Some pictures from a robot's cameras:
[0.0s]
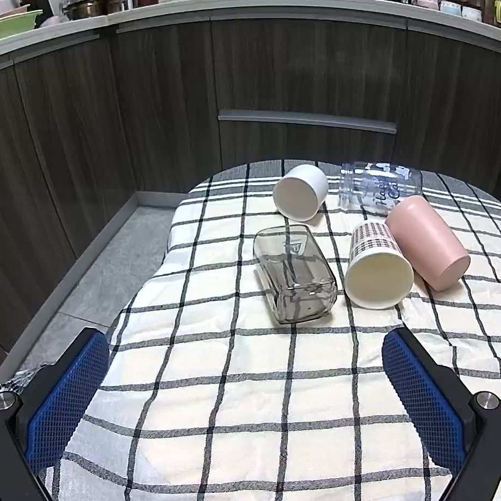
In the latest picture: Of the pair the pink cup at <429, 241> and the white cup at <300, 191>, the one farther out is the white cup.
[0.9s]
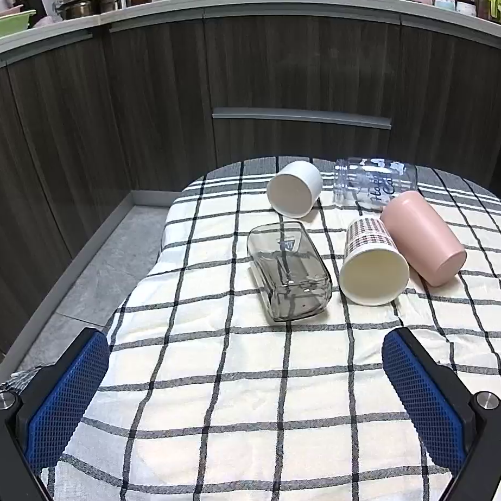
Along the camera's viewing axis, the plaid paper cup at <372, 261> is 31 cm out.
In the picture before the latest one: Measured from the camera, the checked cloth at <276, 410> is 25 cm away.
